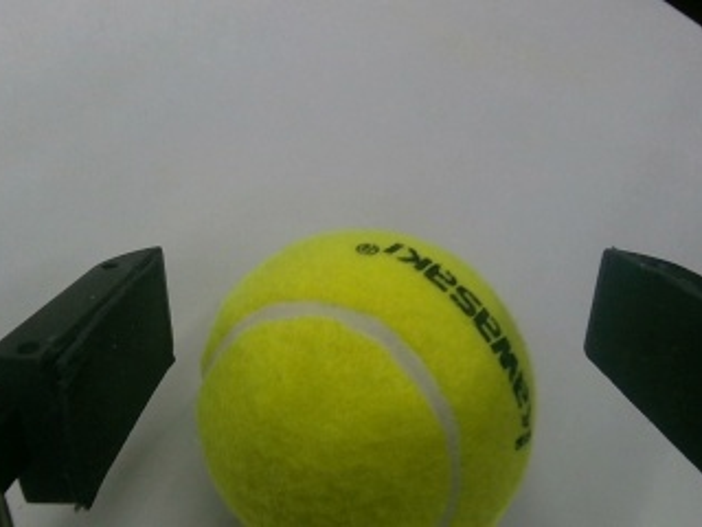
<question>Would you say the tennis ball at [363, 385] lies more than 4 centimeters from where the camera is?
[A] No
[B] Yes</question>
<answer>B</answer>
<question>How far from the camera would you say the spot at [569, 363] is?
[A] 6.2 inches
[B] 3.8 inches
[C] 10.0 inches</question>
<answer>A</answer>
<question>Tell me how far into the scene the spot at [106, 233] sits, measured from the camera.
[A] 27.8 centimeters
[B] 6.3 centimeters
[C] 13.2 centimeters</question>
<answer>C</answer>
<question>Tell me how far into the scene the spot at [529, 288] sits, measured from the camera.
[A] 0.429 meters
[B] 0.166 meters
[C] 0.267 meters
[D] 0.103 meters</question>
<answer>B</answer>
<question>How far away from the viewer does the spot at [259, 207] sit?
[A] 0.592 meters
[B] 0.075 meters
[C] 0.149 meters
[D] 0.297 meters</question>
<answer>C</answer>
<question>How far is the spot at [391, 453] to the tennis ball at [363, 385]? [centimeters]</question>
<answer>1.1 centimeters</answer>
